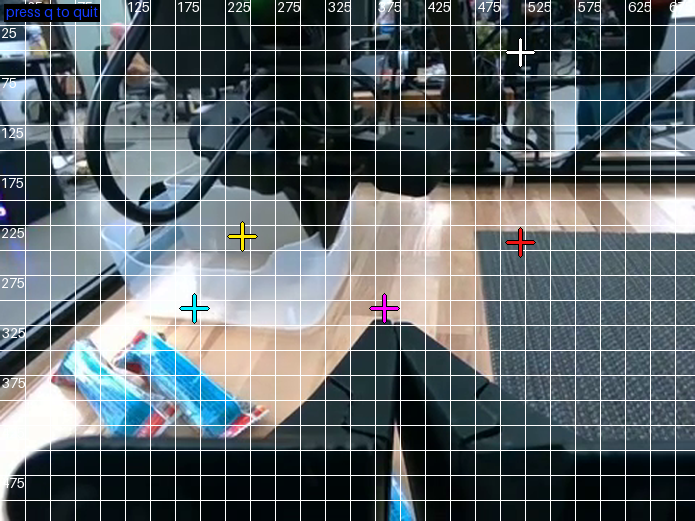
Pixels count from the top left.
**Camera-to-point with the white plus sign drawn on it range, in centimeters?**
184.4 centimetres, roughly.

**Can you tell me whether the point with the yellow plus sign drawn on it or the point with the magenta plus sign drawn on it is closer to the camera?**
The point with the magenta plus sign drawn on it is in front.

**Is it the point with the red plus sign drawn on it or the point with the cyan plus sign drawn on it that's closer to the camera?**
The nearer one is the point with the cyan plus sign drawn on it.

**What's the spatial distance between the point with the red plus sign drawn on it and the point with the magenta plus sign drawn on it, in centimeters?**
Just about 20.7 centimetres.

